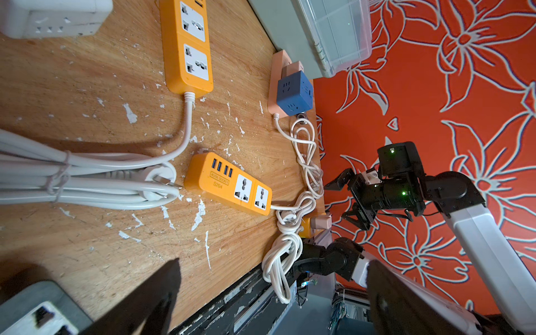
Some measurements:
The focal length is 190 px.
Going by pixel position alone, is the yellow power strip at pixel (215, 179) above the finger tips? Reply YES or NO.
YES
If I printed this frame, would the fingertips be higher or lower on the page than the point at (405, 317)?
higher
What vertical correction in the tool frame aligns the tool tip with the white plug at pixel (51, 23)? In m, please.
0.111 up
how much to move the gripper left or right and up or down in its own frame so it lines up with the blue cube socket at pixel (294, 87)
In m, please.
0.049 right, 0.042 up
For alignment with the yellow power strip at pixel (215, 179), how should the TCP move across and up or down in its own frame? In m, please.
0.073 left, 0.042 down
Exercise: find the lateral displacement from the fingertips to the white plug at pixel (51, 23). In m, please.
0.160 left
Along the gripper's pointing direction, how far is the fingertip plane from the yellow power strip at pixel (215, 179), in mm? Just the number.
148
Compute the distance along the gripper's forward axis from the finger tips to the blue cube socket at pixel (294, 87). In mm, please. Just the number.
341
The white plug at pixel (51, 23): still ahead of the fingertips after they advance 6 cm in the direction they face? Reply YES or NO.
YES
